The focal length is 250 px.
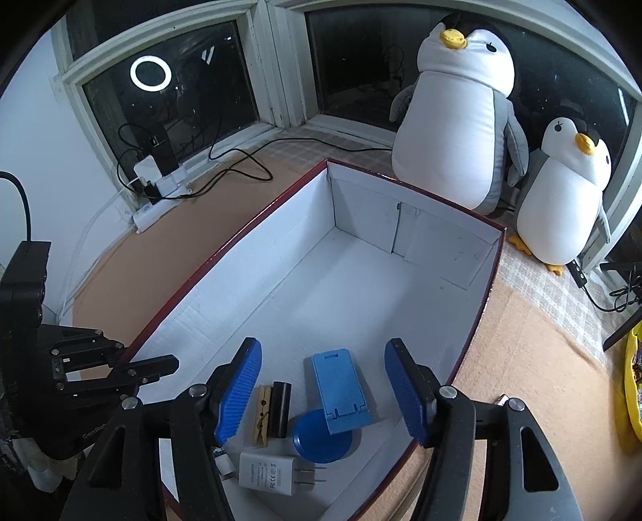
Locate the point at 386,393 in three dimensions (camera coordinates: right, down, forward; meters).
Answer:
(0.059, 0.105, 0.203)

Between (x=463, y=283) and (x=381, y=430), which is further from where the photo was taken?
(x=463, y=283)

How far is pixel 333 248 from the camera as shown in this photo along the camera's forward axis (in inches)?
11.86

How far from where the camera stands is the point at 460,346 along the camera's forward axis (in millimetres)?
138

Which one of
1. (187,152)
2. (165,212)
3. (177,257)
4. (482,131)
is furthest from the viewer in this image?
(187,152)

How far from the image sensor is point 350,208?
0.277 metres

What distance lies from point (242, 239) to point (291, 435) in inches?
7.00

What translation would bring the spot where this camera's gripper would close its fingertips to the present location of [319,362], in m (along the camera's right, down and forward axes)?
(-0.004, 0.041, 0.088)

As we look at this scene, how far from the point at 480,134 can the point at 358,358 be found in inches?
11.55

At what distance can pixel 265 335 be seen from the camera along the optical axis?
0.248 meters

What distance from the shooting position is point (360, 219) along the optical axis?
11.02 inches

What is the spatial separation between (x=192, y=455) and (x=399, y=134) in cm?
39.4

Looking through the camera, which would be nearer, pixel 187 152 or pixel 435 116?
pixel 435 116

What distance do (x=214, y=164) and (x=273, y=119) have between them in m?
0.201

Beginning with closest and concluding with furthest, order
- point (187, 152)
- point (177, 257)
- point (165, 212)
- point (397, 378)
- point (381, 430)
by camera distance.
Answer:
point (397, 378)
point (381, 430)
point (177, 257)
point (165, 212)
point (187, 152)

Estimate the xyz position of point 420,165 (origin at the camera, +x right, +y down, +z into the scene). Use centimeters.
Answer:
(13.3, -15.2, 29.1)

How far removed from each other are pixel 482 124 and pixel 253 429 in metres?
0.413

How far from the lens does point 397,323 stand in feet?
0.787

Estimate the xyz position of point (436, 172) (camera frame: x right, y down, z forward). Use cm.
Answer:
(14.8, -13.8, 27.6)

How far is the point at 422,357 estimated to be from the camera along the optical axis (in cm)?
21.7

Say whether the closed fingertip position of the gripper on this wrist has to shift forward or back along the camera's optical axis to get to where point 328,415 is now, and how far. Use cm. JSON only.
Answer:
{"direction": "forward", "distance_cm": 5.3}

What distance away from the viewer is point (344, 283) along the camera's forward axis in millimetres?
273

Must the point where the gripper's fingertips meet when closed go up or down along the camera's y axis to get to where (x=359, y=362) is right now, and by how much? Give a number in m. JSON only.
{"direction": "down", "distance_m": 0.043}

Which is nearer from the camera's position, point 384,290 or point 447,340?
point 447,340

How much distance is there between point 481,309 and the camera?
0.132m

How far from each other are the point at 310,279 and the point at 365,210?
10.0 centimetres

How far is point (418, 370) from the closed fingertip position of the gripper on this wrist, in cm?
5.7
